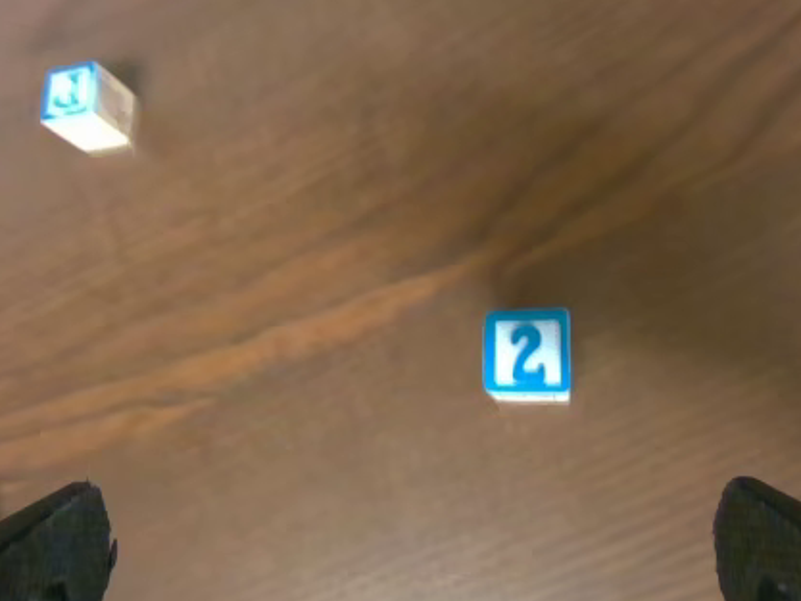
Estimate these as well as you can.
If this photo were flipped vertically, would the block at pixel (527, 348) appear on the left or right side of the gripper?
right

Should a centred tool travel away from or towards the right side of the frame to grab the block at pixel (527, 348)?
towards

